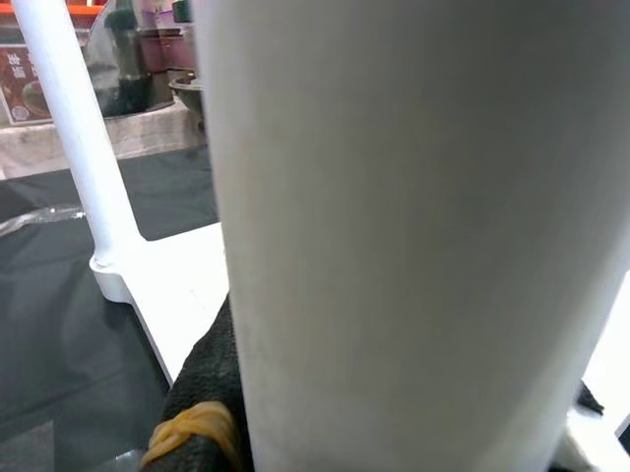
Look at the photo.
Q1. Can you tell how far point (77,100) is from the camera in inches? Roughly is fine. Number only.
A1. 12

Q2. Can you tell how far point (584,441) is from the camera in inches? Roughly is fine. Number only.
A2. 3

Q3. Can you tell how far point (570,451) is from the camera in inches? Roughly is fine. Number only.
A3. 3

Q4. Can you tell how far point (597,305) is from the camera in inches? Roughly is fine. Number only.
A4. 2

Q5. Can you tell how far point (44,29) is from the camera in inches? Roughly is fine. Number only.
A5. 11

